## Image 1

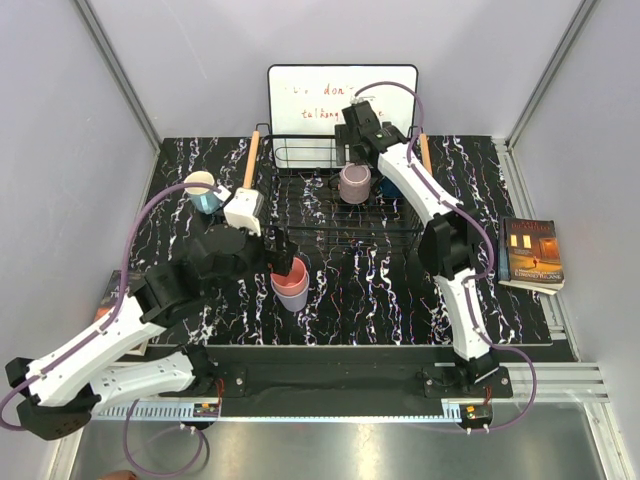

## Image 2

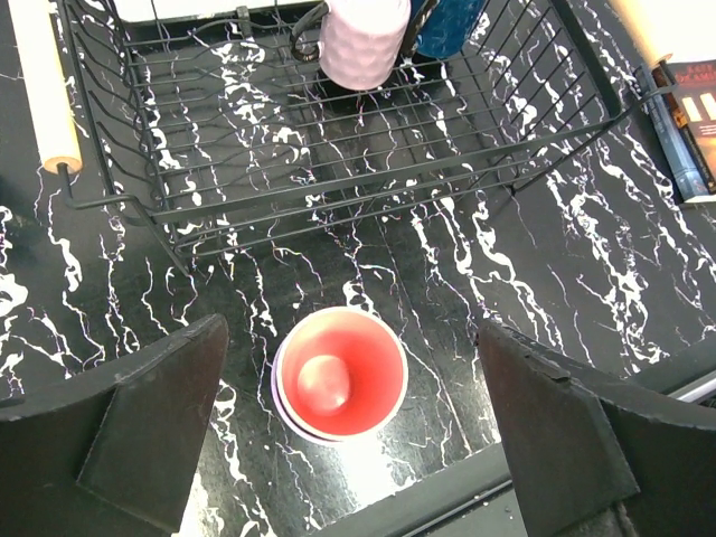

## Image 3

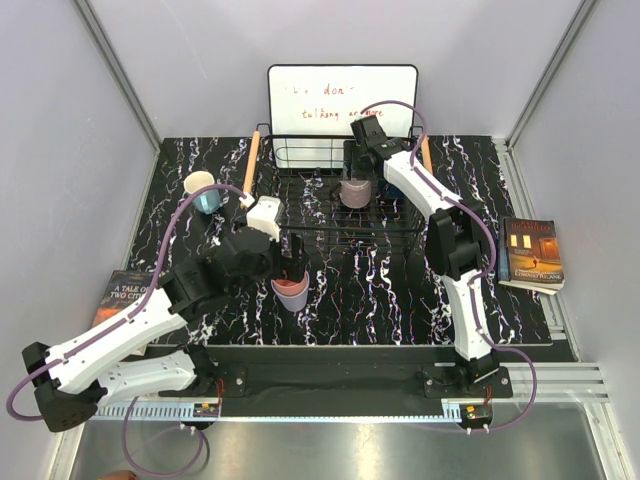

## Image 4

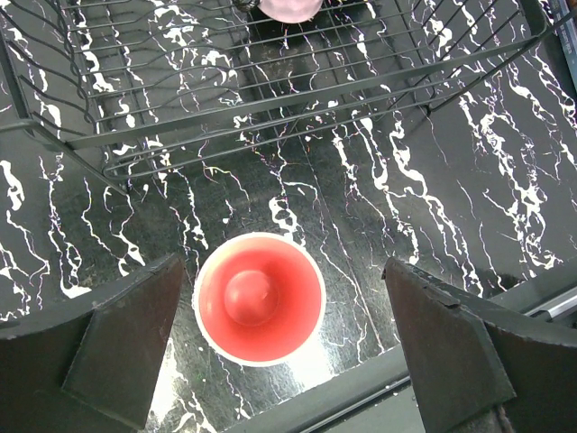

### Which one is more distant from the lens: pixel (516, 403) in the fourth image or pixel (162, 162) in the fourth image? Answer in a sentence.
Pixel (162, 162) in the fourth image is further.

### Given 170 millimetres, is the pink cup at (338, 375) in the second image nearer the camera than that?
no

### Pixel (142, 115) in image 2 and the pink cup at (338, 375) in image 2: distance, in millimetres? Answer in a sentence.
It comes to 339 millimetres.

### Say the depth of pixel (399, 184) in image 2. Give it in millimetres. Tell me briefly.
Maybe 495 millimetres.

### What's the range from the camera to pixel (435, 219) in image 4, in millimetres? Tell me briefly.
Around 425 millimetres.

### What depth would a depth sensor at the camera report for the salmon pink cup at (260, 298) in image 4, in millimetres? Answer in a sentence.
The camera is 308 millimetres from the salmon pink cup at (260, 298) in image 4.

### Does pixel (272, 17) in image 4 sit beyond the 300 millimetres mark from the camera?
yes

